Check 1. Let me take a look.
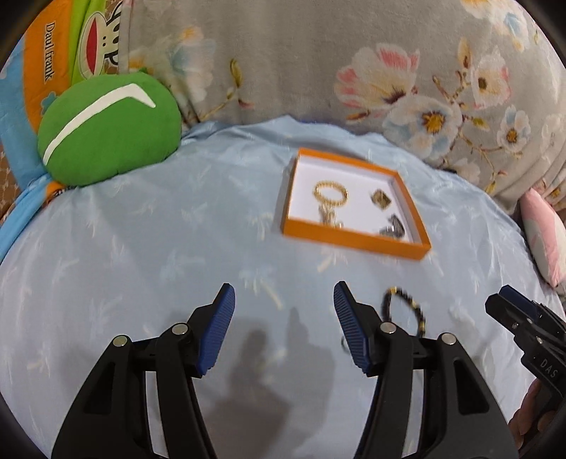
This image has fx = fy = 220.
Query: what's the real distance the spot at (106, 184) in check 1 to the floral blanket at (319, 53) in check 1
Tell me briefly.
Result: Roughly 48.3 centimeters.
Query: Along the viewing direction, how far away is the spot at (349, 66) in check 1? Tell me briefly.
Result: Around 34.2 centimeters.
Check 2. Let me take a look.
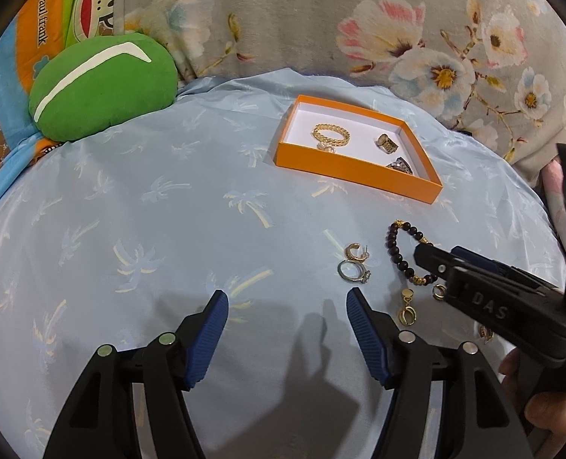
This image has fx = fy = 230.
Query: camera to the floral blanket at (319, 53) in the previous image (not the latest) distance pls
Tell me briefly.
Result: Looks like 33.1 centimeters.
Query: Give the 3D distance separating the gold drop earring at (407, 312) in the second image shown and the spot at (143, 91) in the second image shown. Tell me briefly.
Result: 52.9 centimeters or so.
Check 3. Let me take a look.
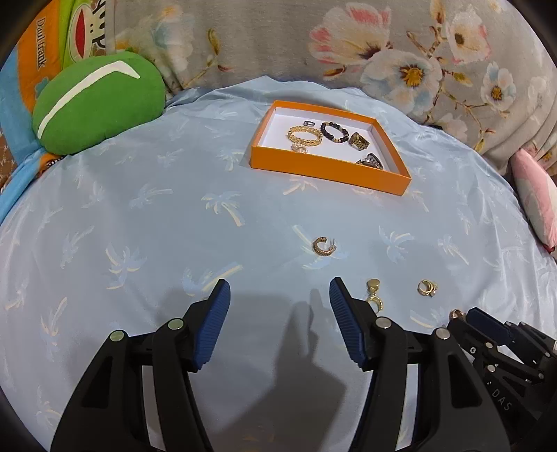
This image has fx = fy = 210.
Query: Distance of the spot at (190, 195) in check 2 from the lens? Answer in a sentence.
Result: I'd estimate 20.5 centimeters.
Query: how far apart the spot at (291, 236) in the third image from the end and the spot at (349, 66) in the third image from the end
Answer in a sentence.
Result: They're about 37.6 centimeters apart.
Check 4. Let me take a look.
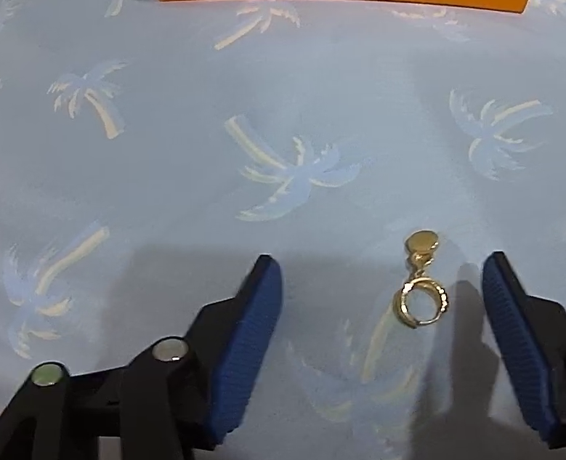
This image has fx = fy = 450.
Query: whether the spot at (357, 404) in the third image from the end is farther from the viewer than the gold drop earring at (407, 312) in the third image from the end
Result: no
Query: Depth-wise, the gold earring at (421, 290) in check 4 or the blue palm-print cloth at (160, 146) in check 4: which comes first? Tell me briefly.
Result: Should be the gold earring.
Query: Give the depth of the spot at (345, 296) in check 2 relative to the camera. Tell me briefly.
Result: Estimated at 15.2 centimeters.
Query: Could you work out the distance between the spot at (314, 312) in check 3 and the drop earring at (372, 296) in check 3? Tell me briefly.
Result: approx 4.9 centimeters
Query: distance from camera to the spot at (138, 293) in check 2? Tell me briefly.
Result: Around 12.9 centimeters.
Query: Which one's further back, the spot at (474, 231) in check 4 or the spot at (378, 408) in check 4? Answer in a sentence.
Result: The spot at (474, 231) in check 4 is further.
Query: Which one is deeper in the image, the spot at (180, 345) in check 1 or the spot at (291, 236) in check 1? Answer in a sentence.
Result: I think the spot at (291, 236) in check 1.
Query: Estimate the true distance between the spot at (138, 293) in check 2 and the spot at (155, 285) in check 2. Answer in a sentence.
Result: That's roughly 1.5 centimeters.
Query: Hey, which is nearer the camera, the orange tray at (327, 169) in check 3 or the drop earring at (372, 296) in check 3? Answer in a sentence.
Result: The drop earring is in front.
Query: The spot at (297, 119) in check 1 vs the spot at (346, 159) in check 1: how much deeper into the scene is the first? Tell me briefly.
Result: Close to 6.9 centimeters.
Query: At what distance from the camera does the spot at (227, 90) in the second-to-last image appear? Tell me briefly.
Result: Approximately 41.1 centimeters.
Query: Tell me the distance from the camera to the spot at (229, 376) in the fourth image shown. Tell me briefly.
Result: Close to 8.4 centimeters.
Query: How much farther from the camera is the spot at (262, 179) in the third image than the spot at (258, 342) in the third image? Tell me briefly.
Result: Around 12.2 centimeters deeper.
